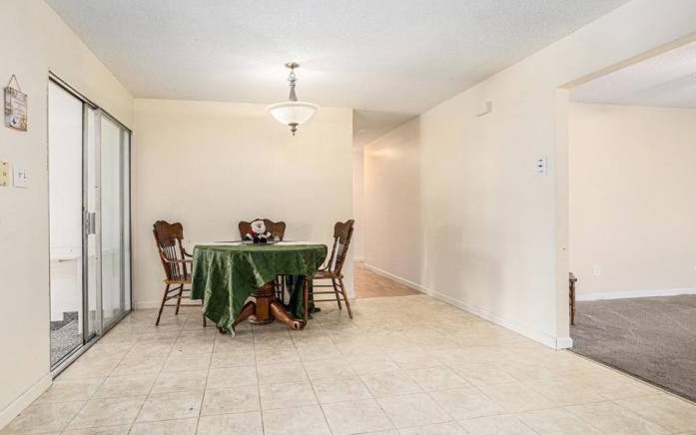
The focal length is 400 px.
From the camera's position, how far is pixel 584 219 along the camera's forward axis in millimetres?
5256

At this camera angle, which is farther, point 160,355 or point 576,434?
point 160,355

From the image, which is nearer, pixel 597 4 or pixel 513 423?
pixel 513 423

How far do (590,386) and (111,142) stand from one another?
4486 millimetres

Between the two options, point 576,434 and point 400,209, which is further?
point 400,209

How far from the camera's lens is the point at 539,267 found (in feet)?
11.5

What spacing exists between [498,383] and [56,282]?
4019 millimetres

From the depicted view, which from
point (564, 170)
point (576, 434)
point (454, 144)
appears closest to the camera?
point (576, 434)

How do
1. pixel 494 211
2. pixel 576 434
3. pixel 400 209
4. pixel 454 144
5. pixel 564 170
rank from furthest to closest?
pixel 400 209
pixel 454 144
pixel 494 211
pixel 564 170
pixel 576 434

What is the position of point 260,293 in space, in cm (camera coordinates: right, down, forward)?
(-87, 75, 391)

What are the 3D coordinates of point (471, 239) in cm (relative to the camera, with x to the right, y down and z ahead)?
(135, 25, 452)

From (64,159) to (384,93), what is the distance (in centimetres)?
328

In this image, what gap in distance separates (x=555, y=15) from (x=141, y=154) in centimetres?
429

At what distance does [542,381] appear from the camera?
268 centimetres

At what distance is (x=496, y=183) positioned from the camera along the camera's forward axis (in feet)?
13.3

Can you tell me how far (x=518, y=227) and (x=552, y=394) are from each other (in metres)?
1.63

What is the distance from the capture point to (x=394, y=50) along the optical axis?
3391 mm

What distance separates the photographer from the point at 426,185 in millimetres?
5553

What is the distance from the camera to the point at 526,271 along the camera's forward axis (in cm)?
366

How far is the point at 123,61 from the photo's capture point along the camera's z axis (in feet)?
11.5

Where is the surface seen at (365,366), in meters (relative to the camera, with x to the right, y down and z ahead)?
(0.12, 1.07, 2.89)

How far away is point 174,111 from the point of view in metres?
4.74

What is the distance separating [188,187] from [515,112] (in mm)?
3632
